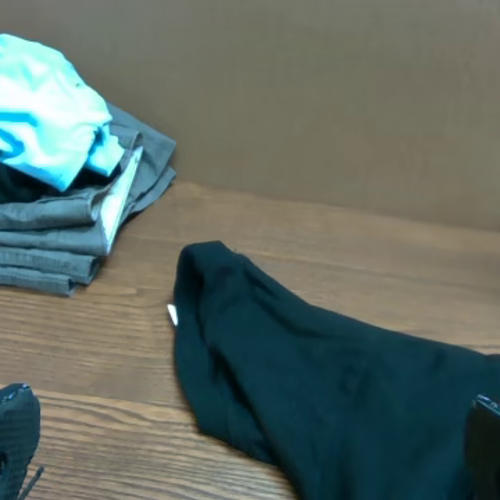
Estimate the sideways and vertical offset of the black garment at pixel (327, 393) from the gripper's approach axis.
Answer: 5cm right, 15cm down
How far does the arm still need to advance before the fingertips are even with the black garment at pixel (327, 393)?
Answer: 16cm
